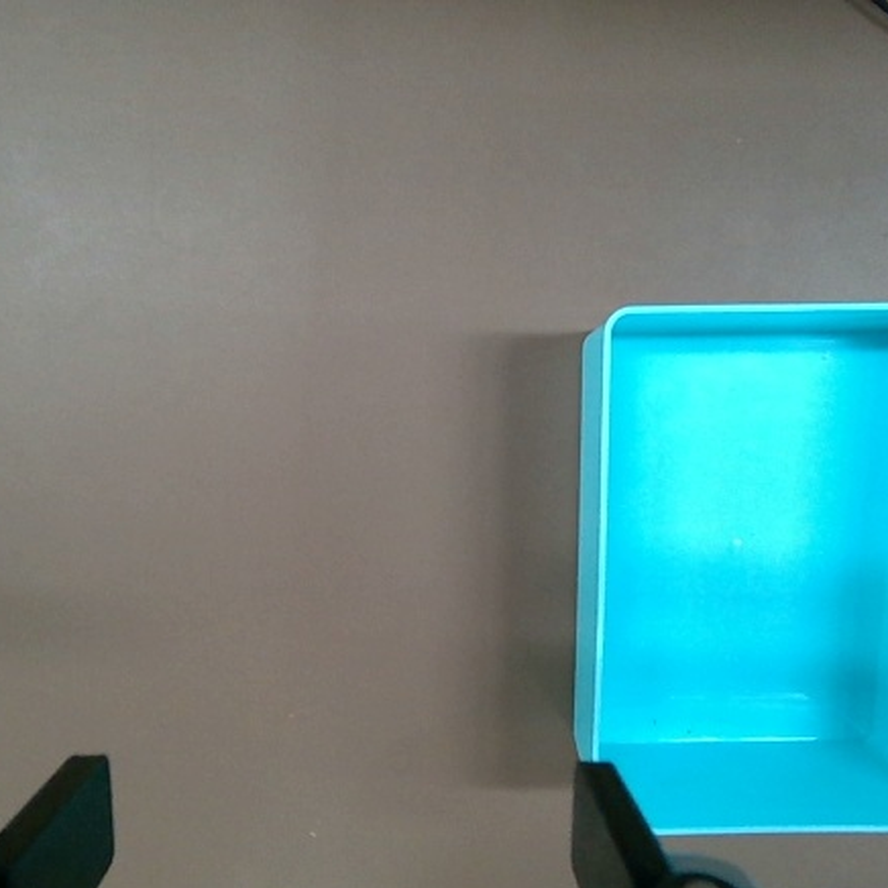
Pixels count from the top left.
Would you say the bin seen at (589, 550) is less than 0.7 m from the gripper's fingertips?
yes
